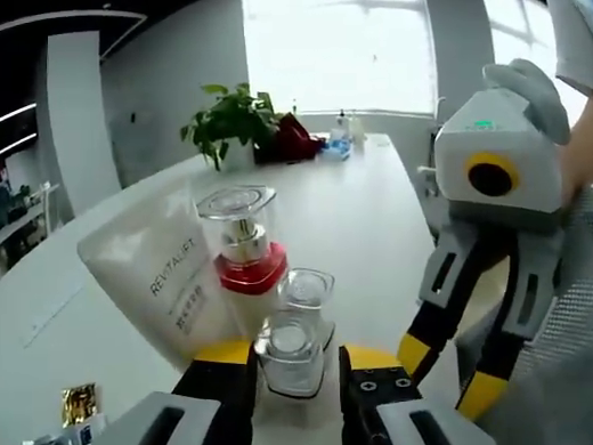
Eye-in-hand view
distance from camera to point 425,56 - 157 centimeters.
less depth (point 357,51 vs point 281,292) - Point 281,292.
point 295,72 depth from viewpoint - 199 centimeters.
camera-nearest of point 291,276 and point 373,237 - Point 291,276.
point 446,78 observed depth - 156 centimeters.
